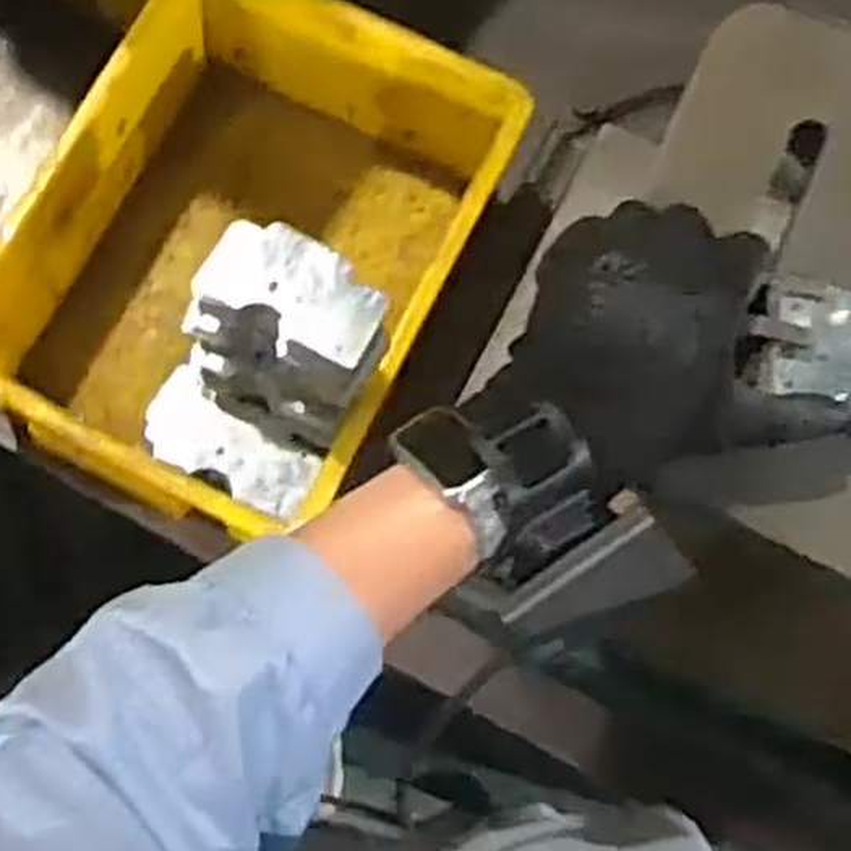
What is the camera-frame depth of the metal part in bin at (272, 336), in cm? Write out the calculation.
Opposite edges: (195, 271), (373, 373)
Real size across the line of sight ≈ 11.6 cm
Apparent size = √((373 − 195)² + (373 − 271)²) = 205 px
Focal length ≈ 1110 px
Depth = focal length × real size / apparent size = 1110 × 11.6 / 205 = 62.8 cm
